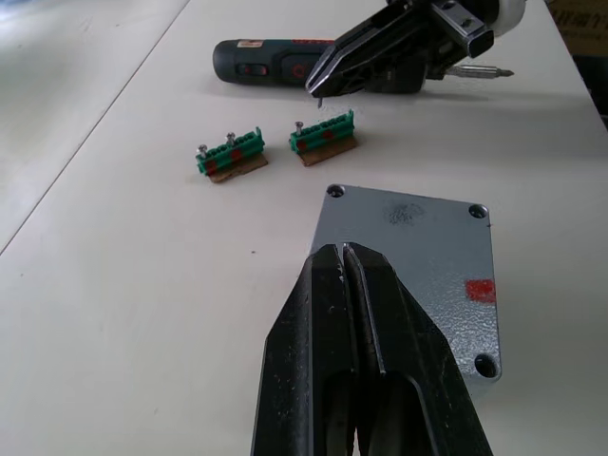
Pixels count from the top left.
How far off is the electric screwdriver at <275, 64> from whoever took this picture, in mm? 291 mm
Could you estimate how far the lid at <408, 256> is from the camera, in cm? 15.2 cm
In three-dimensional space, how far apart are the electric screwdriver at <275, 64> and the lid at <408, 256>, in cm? 20.8 cm
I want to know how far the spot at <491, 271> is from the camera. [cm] 14.8 cm
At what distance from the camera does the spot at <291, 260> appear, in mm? 219 mm
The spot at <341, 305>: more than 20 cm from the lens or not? Nope
